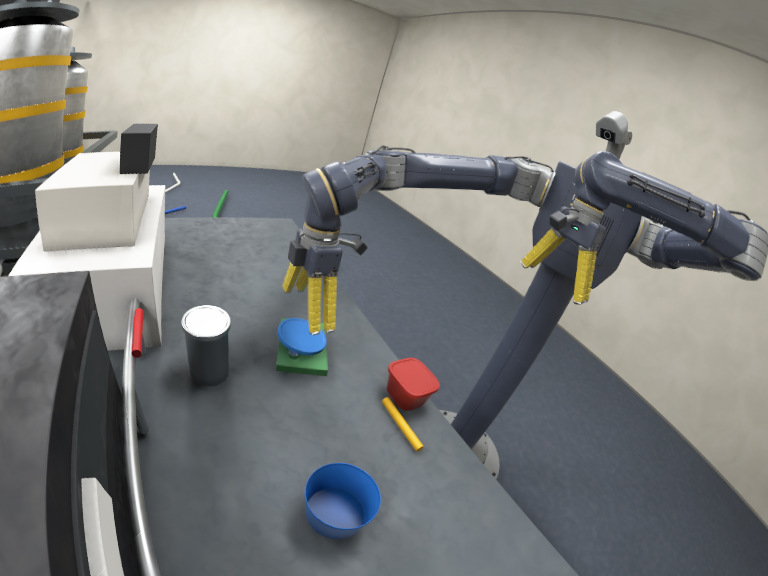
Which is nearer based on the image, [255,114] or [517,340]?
[517,340]

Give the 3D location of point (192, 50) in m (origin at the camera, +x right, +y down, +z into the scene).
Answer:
(-2.795, -3.466, 3.579)

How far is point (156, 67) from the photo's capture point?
3434mm

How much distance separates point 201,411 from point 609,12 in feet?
13.432

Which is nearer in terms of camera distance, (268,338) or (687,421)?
(268,338)

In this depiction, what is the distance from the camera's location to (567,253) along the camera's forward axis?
90.2 cm

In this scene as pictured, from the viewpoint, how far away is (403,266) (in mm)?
3291

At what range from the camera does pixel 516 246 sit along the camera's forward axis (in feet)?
11.635

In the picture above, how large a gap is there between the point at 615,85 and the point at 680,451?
10.801ft

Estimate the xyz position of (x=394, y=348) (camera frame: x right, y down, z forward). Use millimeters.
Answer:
(67, 387, 2163)

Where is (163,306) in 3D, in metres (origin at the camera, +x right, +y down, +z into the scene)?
(-0.499, 0.042, 0.662)

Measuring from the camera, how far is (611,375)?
8.372 feet

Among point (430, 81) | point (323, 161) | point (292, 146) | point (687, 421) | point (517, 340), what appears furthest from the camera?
point (323, 161)

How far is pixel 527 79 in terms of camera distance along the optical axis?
3122 millimetres

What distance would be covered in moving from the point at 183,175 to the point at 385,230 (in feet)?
9.800

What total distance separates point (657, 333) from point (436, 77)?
4.343m

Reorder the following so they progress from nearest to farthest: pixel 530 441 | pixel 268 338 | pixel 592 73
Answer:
pixel 268 338 → pixel 530 441 → pixel 592 73

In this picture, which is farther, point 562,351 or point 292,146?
point 292,146

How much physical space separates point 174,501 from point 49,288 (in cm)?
31.5

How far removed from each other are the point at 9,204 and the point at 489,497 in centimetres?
251.1

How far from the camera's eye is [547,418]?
1909 mm

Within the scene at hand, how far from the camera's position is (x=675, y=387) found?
2099mm

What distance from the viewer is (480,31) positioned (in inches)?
138.68
